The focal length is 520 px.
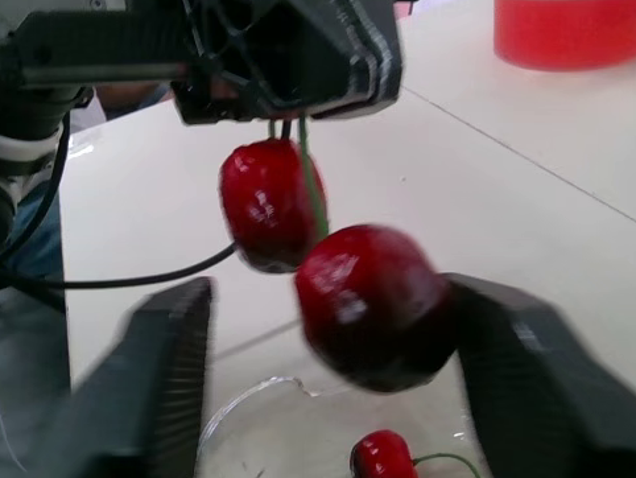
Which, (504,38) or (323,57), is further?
(504,38)

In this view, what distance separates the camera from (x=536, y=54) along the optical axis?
54.4 centimetres

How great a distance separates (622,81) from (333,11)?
21.20 inches

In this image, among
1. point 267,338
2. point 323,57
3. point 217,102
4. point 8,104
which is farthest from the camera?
point 267,338

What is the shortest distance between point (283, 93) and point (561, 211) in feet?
1.147

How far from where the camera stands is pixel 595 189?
395 mm

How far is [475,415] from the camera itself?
0.090m

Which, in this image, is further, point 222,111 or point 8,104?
point 8,104

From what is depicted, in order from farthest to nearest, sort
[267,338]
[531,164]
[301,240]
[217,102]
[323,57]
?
1. [531,164]
2. [267,338]
3. [217,102]
4. [301,240]
5. [323,57]

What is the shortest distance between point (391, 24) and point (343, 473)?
0.784 feet

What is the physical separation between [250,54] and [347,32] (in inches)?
0.87

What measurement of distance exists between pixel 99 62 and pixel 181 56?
0.064ft

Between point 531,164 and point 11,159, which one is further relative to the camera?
point 531,164

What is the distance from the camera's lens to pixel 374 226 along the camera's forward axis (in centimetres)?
10.0

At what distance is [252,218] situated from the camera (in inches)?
3.97

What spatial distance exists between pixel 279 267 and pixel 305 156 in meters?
0.023

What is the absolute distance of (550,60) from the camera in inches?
21.24

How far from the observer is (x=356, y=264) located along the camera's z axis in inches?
3.52

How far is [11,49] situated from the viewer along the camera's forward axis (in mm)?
113

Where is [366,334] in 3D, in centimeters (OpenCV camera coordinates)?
(0.8, 1.6, 8.6)

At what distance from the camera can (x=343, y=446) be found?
268mm

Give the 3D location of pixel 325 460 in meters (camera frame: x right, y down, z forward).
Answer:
(0.004, 0.114, 0.265)

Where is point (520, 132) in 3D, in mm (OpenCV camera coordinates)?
(179, -94, 472)
